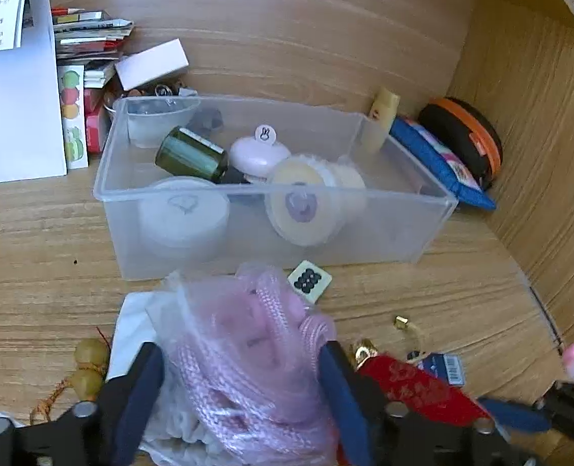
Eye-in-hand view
Of the point at x=299, y=338 and the point at x=127, y=279, the more remote from the camera is the point at x=127, y=279.
The point at x=41, y=259 appears at a camera distance of 6.9 in.
The offset in depth of the point at x=330, y=144 relative to the point at x=197, y=341 is 9.9 in.
Seen from the camera, the point at x=25, y=167 lies at a depth of 9.0 in.
From the lens, the point at x=192, y=293 is about 4.5 in away.
